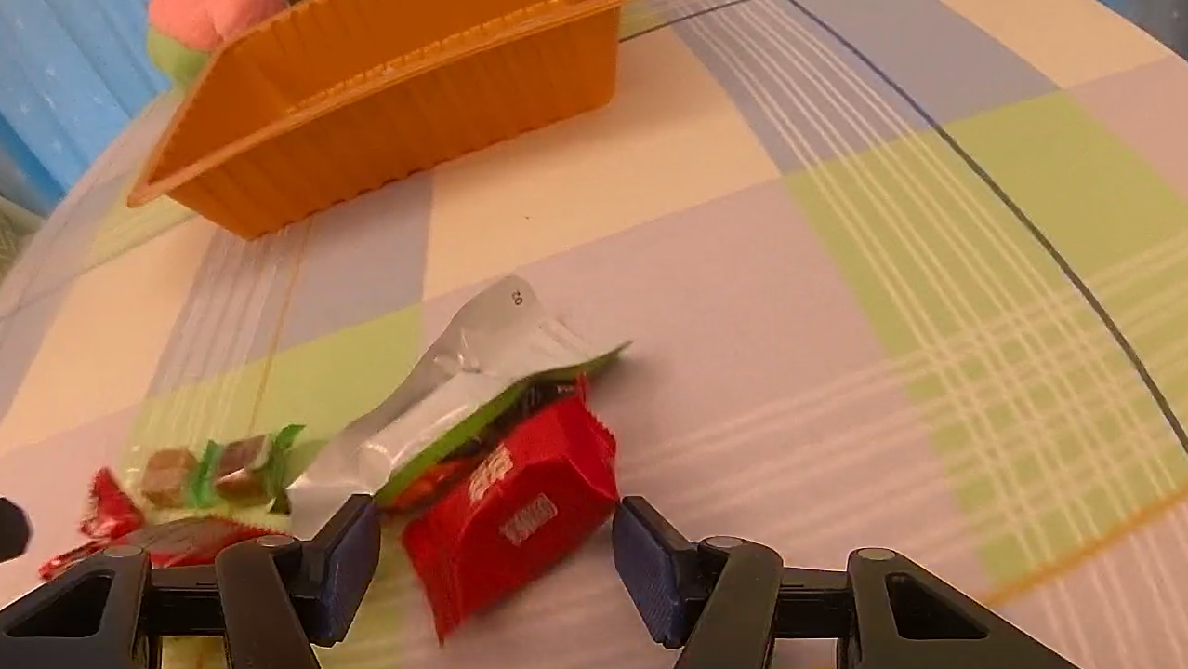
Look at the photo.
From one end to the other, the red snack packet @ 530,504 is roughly 2.4 inches.
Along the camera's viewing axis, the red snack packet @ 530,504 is 6.2 inches out.
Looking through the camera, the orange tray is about 11.2 inches away.
